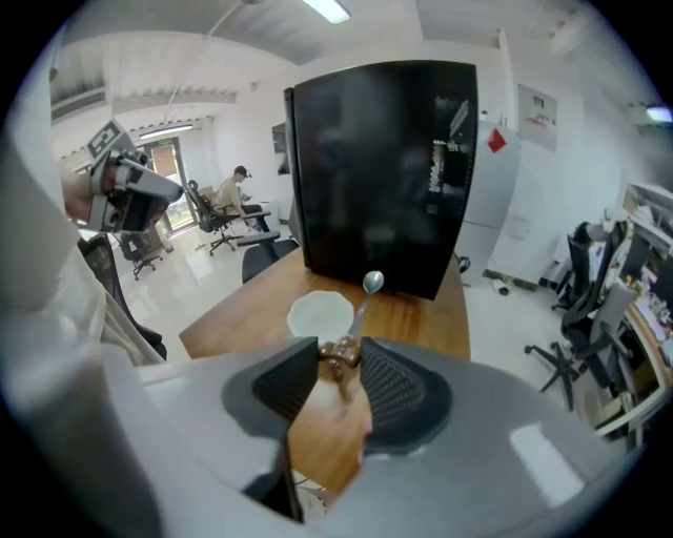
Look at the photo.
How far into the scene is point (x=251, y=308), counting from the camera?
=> About 36.2 cm.
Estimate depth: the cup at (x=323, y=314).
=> About 28.3 cm.
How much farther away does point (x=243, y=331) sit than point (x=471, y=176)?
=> About 11.6 cm.
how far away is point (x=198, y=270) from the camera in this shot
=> About 190.7 cm.
